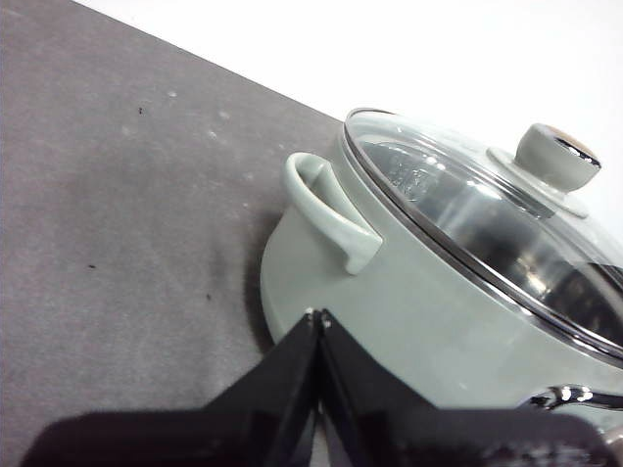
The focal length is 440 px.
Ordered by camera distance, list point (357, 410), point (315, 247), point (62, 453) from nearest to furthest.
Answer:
point (62, 453)
point (357, 410)
point (315, 247)

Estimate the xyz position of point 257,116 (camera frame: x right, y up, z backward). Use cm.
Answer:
(-7.4, 15.9, -60.8)

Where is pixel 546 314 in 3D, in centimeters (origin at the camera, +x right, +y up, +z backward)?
(9.7, -3.4, -18.4)

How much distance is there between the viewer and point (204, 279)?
0.31 metres

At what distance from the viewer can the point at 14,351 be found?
8.32 inches

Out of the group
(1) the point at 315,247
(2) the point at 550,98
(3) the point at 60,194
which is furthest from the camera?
(2) the point at 550,98

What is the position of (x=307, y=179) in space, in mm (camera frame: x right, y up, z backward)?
(-2, 31, -254)

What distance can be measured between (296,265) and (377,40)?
0.59 metres

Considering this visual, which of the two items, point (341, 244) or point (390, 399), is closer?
point (390, 399)

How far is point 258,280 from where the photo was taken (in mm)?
337

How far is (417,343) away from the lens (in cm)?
20.5

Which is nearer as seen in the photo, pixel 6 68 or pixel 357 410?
pixel 357 410

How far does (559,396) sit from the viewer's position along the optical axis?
0.19 m

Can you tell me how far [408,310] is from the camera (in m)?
0.20

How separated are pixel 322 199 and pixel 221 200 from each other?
182 millimetres

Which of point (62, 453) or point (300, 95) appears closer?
point (62, 453)

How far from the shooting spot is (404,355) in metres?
0.21

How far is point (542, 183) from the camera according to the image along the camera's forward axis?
0.833 feet

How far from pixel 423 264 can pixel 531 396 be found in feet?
0.24

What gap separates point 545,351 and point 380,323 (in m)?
0.07

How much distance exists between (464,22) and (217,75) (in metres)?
0.41

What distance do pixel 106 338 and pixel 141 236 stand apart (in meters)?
0.09

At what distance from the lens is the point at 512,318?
186 millimetres
